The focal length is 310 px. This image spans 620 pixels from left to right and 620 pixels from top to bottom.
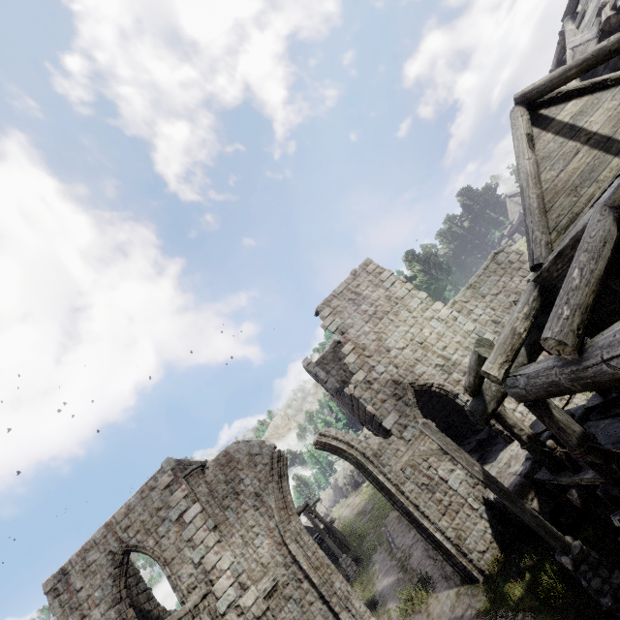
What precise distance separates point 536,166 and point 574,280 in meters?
5.13

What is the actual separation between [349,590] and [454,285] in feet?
149

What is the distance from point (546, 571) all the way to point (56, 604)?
15979mm

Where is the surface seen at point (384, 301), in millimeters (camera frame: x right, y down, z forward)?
(3606, -401, 15086)

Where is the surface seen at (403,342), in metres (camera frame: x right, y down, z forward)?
(4.21, 1.46, 13.97)

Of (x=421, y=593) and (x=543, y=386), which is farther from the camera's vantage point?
(x=421, y=593)

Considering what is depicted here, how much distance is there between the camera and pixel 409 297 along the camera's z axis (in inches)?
589

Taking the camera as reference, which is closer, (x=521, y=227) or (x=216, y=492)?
(x=216, y=492)

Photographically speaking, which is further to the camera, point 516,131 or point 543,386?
point 516,131

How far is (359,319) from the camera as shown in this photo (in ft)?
48.7

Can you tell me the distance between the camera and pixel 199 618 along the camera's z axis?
31.0 ft

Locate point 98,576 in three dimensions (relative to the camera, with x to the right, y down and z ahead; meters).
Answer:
(-7.73, 9.75, 11.33)

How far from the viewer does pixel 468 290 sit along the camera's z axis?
1588 centimetres

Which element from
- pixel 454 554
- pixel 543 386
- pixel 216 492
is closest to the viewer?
pixel 543 386

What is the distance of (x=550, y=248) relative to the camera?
22.2ft

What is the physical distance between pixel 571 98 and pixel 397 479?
1318 cm

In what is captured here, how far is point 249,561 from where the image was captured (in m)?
10.9

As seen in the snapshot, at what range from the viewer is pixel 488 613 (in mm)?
8555

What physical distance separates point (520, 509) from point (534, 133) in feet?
30.9

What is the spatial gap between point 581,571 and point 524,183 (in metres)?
8.41

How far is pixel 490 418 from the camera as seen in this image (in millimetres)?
7660

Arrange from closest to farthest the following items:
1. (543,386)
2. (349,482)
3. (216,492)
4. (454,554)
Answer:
(543,386) → (454,554) → (216,492) → (349,482)

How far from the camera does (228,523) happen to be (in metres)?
11.6
